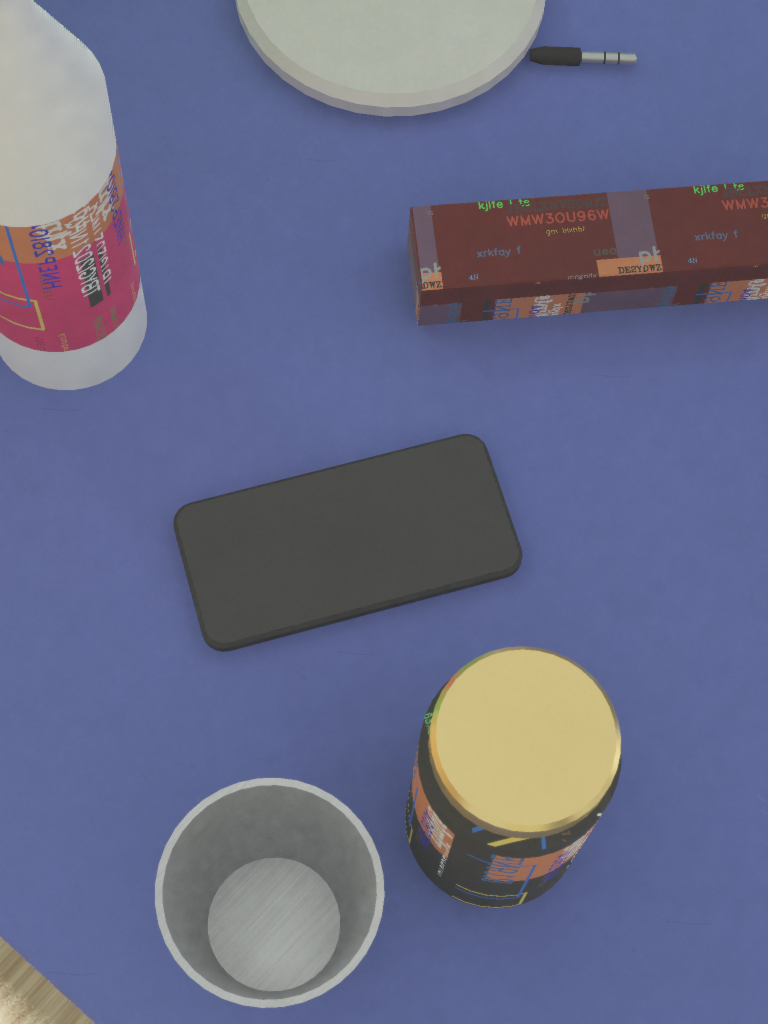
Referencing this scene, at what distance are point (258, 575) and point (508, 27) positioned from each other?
328 mm

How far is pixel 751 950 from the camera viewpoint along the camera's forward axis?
31.11 inches

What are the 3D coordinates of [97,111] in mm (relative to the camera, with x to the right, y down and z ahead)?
(-113, -158, 719)

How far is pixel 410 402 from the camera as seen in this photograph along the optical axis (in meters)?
0.89

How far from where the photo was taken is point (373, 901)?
719 millimetres

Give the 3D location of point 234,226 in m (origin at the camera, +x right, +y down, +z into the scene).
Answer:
(-0.076, -0.145, 0.920)

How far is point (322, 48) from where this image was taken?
94.2 centimetres

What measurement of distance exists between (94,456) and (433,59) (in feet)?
0.90

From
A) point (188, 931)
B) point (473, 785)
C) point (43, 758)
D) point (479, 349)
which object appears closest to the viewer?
point (473, 785)

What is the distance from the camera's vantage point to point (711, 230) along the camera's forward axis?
2.908 feet

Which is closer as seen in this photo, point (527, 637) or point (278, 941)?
point (278, 941)

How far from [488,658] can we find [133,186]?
0.37 metres

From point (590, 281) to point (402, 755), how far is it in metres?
0.25

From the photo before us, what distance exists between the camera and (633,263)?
87.8 cm

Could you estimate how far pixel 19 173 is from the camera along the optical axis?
70.9 centimetres

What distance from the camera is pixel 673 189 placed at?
2.935ft

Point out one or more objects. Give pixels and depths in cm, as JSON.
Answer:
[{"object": "phone", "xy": [346, 542], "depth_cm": 84.8}, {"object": "cup", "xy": [269, 892], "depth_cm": 78.9}]

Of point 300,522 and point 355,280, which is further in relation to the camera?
point 355,280
